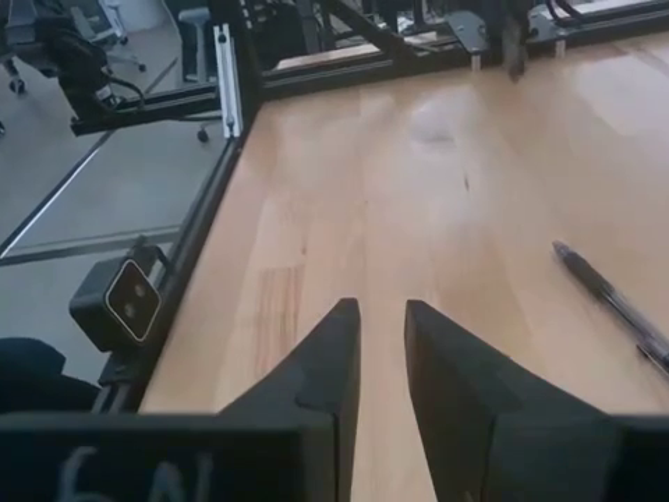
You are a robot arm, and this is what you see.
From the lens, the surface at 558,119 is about 45 cm away.
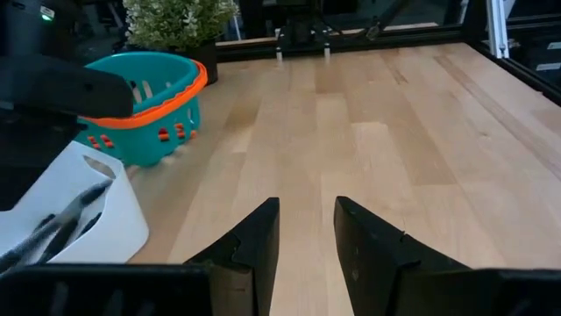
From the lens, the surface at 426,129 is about 37 cm away.
